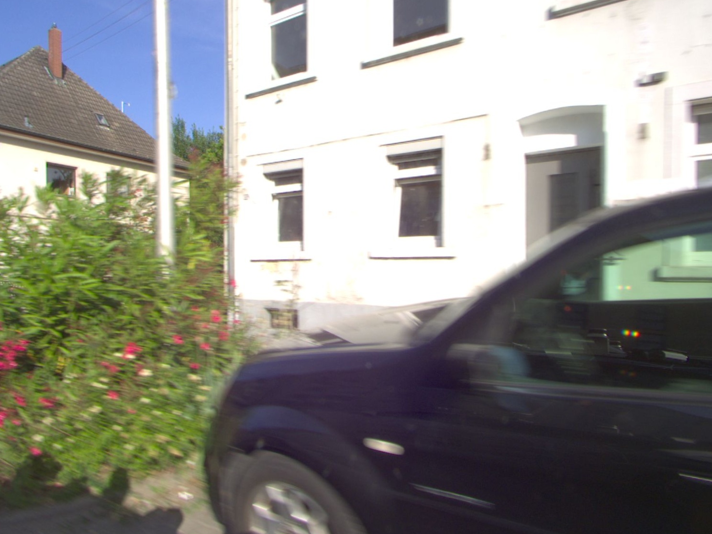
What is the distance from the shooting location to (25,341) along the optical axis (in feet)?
10.4

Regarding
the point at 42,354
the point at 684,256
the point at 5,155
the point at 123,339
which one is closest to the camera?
the point at 684,256

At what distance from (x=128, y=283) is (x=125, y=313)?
0.25 meters

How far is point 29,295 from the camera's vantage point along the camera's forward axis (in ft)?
12.4

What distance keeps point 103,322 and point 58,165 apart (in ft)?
65.3

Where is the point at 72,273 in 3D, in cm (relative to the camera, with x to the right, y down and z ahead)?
(-209, 5, 333)

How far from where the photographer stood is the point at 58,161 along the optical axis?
1965cm

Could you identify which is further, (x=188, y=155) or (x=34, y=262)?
(x=188, y=155)

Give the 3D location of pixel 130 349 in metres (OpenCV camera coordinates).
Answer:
(-1.69, 0.59, 3.40)

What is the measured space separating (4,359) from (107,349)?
2.79 feet

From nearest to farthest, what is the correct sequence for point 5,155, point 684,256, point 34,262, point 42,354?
point 684,256 → point 34,262 → point 42,354 → point 5,155

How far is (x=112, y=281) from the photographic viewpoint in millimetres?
4008

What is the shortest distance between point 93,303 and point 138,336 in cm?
44

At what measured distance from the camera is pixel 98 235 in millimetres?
4096

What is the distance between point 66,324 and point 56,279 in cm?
105

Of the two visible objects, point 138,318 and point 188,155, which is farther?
point 188,155

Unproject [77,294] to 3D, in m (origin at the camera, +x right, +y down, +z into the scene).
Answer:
(-2.17, 0.21, 3.53)

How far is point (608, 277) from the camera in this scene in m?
1.46

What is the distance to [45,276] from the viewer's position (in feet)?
10.8

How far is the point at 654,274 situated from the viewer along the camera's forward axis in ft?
4.56

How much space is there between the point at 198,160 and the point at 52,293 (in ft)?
5.75

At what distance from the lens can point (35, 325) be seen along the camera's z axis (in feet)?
11.5
